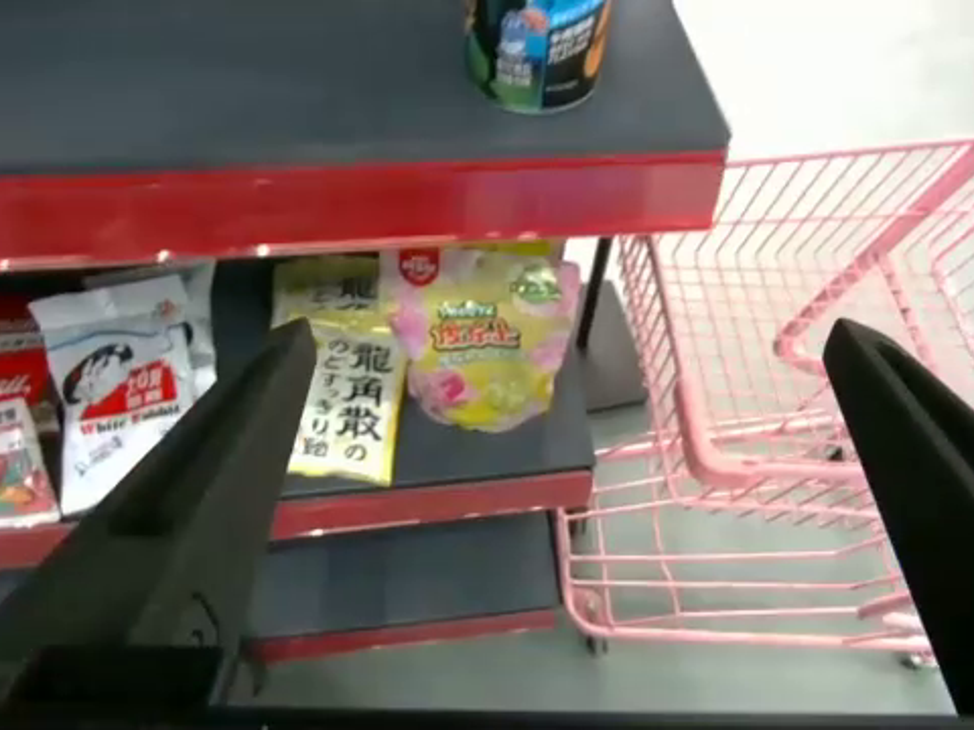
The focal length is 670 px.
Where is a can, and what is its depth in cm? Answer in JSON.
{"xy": [538, 39], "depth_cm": 28.0}
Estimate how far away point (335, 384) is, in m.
0.678
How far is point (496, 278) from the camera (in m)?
0.564
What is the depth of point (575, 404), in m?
0.705
